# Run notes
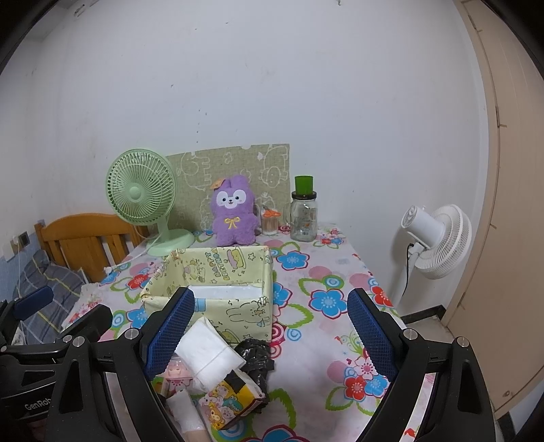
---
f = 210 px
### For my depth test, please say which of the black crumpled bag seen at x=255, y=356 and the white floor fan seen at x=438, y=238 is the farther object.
The white floor fan

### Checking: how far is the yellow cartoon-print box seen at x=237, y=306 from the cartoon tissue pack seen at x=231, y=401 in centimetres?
12.3 cm

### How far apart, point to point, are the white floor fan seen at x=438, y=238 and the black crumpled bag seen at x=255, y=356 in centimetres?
68.9 cm

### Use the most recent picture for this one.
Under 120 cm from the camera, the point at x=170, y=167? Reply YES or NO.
YES

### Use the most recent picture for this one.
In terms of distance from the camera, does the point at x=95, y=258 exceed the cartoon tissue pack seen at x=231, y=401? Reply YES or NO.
YES

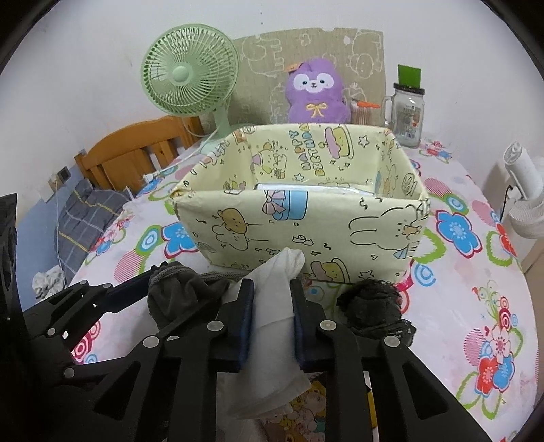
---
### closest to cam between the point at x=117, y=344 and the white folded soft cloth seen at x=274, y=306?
The white folded soft cloth seen at x=274, y=306

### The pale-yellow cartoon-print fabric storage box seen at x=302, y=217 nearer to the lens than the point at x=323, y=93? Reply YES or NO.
YES

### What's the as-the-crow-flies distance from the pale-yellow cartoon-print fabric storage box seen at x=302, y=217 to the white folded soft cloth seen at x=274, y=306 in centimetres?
5.9 cm

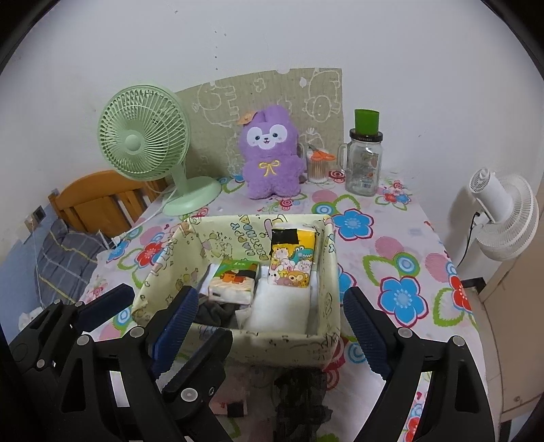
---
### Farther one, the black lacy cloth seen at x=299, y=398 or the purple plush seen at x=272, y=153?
The purple plush

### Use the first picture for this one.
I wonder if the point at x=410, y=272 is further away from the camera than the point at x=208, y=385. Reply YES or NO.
YES

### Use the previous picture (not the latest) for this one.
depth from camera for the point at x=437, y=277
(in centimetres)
16.0 cm

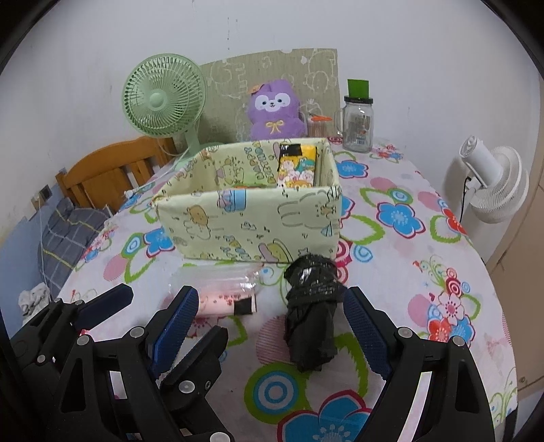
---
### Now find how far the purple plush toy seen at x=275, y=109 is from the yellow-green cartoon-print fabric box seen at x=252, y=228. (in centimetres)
39.1 cm

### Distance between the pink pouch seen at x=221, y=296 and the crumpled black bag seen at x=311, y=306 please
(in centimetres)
9.5 cm

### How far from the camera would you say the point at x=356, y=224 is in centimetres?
27.1 cm

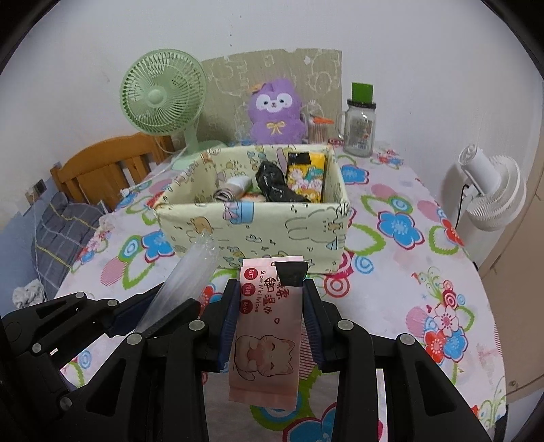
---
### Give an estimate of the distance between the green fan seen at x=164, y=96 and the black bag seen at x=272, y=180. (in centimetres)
32.1 cm

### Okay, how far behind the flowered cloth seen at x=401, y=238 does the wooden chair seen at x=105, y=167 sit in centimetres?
41.1 cm

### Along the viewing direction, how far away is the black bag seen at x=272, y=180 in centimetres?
25.4 cm

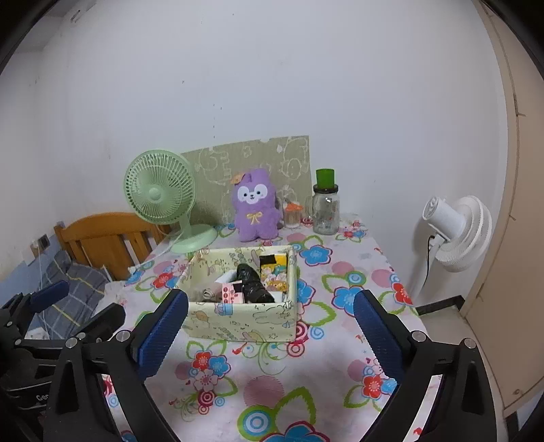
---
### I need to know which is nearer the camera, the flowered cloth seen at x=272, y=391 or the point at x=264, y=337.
The flowered cloth seen at x=272, y=391

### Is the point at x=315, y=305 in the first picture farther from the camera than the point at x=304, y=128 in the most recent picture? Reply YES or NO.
NO

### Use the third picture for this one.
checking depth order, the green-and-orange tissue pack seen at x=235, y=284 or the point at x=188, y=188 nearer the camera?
The green-and-orange tissue pack seen at x=235, y=284

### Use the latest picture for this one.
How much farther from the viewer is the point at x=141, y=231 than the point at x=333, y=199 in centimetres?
20.4 cm

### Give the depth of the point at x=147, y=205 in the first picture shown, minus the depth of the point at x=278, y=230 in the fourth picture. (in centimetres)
27.7 cm

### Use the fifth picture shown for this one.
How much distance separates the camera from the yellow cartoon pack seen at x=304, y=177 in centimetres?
27.2 cm

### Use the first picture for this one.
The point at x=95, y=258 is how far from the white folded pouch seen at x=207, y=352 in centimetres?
93.3 cm

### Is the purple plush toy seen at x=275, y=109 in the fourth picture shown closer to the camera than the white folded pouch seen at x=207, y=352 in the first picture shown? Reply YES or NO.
NO

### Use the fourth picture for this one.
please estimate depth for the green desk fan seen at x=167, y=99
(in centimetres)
34.3 cm

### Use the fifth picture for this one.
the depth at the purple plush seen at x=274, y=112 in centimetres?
44.4 cm

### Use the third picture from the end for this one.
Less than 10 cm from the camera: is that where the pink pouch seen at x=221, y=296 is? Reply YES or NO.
NO

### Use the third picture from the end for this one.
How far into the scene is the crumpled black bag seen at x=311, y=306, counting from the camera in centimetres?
16.3 cm

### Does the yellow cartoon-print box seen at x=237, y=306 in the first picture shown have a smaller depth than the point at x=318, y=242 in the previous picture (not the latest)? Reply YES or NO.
NO

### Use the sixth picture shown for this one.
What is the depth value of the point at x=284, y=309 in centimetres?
26.6 cm

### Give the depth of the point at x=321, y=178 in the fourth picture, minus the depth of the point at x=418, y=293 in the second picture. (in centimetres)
11.1 cm

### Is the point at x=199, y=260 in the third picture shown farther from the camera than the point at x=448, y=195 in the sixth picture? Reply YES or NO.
NO

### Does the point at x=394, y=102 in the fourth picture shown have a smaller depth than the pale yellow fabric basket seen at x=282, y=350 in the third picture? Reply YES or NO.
NO

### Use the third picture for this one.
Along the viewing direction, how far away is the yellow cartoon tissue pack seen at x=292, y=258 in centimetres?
23.8 cm

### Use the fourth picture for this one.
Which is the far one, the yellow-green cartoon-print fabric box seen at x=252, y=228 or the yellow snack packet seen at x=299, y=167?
The yellow snack packet

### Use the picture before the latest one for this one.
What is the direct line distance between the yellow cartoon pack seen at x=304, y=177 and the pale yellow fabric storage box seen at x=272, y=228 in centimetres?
12.0 cm

